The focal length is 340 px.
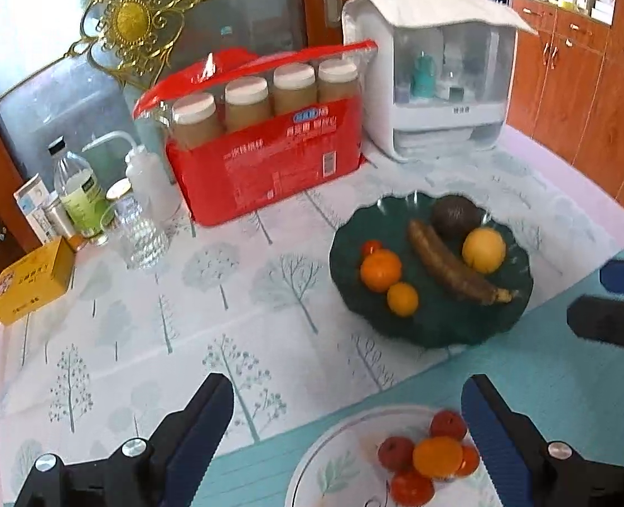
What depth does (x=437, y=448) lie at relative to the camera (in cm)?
21.4

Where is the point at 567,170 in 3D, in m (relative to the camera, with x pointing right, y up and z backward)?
(0.495, 0.179, -0.526)

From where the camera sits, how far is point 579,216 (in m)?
0.434

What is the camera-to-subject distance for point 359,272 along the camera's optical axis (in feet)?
1.273

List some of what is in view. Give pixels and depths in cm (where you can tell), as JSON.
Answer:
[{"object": "glass", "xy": [139, 234]}, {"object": "yellow box", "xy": [32, 279]}, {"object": "dark green plate", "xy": [456, 334], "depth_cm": 31.0}, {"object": "browned banana", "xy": [456, 265], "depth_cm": 34.6}, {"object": "white countertop cabinet", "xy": [434, 78], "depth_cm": 47.5}, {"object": "small tomato", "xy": [372, 247], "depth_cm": 39.3}]

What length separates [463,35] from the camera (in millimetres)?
427

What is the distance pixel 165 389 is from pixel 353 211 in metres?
0.339

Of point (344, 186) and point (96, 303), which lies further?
point (344, 186)

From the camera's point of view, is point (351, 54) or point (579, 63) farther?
point (579, 63)

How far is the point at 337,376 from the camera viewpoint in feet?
1.044

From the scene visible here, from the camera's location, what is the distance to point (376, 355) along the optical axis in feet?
1.077

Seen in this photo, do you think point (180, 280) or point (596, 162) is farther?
point (596, 162)

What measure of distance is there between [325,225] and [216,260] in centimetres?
15.7

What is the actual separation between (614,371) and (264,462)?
0.395 m

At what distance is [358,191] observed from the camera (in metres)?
0.520

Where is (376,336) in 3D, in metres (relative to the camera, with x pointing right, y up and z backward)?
(0.067, -0.086, -0.343)

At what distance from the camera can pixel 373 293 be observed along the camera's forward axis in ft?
1.207

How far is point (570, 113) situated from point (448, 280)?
6.321 ft
